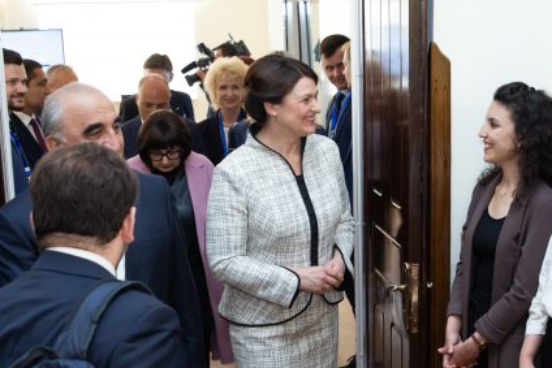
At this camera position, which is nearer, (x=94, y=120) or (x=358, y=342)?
(x=94, y=120)

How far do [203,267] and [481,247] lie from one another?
168cm

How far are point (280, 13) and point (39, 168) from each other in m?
8.81

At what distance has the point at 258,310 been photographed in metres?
3.01

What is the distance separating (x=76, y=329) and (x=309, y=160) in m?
1.62

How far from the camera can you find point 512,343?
2.86m

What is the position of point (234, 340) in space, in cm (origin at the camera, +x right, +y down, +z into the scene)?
(-14, 52, 308)

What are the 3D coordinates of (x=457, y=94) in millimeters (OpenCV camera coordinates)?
(631, -311, 3199)

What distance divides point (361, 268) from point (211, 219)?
1231 millimetres

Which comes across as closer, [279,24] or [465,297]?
[465,297]

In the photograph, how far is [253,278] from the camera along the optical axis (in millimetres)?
2939

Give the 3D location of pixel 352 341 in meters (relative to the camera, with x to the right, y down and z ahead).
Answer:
(0.49, 1.02, 5.88)

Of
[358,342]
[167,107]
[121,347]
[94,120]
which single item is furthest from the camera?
[167,107]

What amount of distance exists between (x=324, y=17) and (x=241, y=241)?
5059 mm

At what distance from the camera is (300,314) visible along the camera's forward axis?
3048 millimetres

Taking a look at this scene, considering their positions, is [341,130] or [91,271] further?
[341,130]

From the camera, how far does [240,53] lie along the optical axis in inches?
322

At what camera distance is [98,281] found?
5.89 feet

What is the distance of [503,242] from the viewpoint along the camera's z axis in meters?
2.87

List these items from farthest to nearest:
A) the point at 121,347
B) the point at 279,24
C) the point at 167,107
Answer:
the point at 279,24, the point at 167,107, the point at 121,347

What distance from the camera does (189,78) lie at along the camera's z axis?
867 cm

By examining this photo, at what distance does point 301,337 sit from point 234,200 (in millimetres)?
510

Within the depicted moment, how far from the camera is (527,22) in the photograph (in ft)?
10.6
